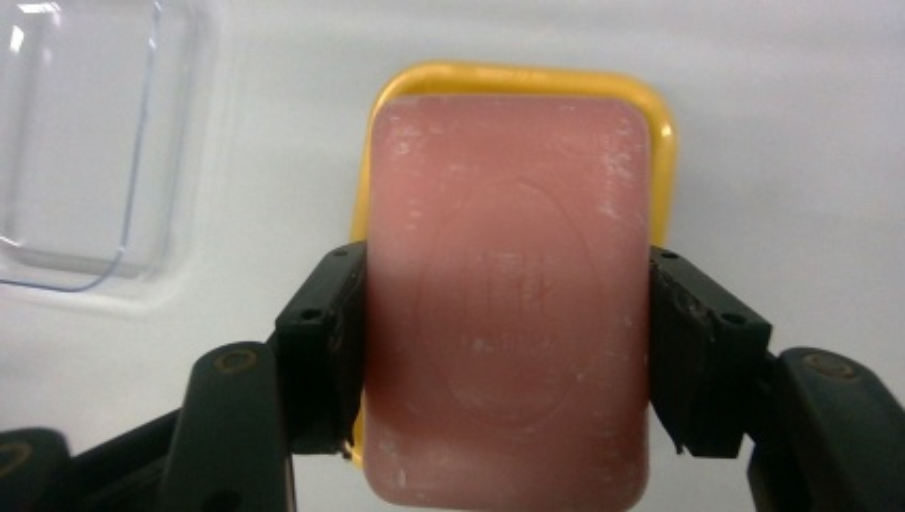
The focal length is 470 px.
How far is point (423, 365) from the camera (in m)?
0.08
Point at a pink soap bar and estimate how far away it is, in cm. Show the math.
Location: (506, 372)
Edges: (368, 302), (645, 302)
Apparent span = 645 − 368 = 277 px
True span ≈ 4.8 cm
Depth = focal length × true span ÷ apparent span = 470 × 4.8 ÷ 277 = 8.1 cm
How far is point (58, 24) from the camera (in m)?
0.21
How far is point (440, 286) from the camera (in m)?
0.08
